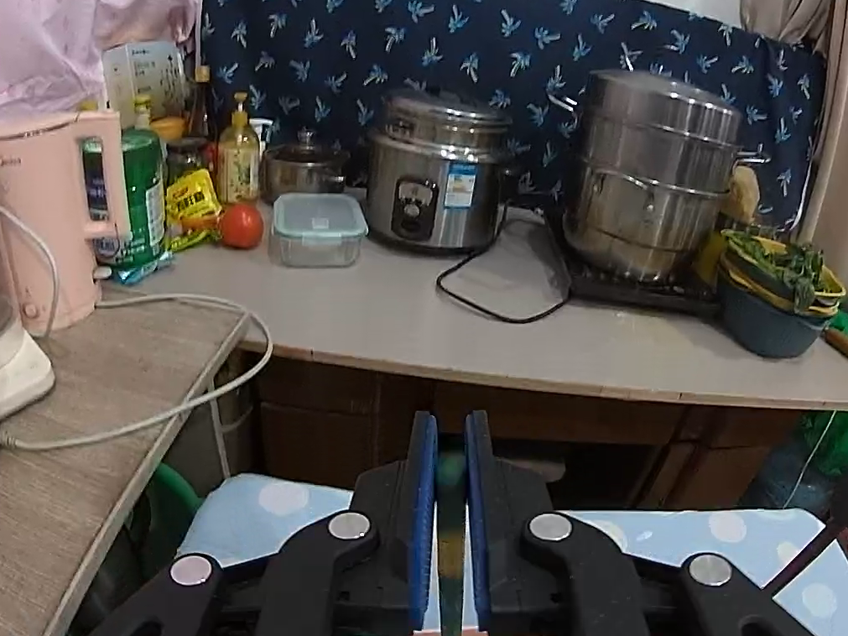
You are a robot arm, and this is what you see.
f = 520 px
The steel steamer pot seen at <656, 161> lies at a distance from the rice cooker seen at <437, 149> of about 34.6 cm.
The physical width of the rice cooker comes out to 23.5 cm.
